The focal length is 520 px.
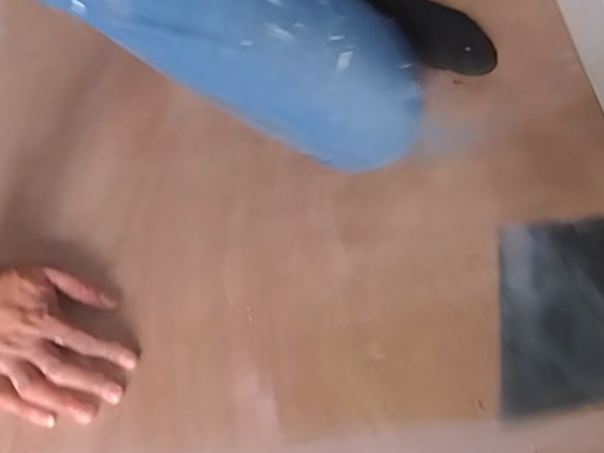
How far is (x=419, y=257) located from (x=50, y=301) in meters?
0.34

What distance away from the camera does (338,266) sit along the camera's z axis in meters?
0.51

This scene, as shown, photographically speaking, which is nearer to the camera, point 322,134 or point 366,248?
point 322,134

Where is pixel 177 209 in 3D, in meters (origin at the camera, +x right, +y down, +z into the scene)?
(-0.126, -0.017, 0.549)

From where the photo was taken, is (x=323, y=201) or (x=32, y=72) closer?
(x=323, y=201)

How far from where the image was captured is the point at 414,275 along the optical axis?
499 mm

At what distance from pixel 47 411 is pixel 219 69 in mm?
318

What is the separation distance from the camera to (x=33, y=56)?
663 mm

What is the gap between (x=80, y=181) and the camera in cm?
57.9

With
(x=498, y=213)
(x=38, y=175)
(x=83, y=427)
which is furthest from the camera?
(x=38, y=175)

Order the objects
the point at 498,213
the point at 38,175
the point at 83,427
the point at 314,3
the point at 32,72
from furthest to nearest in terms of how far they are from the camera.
the point at 32,72, the point at 38,175, the point at 498,213, the point at 83,427, the point at 314,3

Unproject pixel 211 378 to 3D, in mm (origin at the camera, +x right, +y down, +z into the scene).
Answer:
(-79, 135, 474)

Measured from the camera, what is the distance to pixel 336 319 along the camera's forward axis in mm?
488

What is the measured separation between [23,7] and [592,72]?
698 mm

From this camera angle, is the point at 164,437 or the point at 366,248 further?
the point at 366,248

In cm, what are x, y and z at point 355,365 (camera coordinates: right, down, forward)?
(4.8, 12.4, 46.6)

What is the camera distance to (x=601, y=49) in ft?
1.82

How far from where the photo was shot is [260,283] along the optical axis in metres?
0.51

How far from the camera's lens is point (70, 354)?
0.47m

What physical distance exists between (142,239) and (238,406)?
192mm

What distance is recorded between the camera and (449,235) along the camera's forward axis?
510 mm

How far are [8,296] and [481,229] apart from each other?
438 millimetres

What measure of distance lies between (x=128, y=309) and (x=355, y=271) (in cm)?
21.6
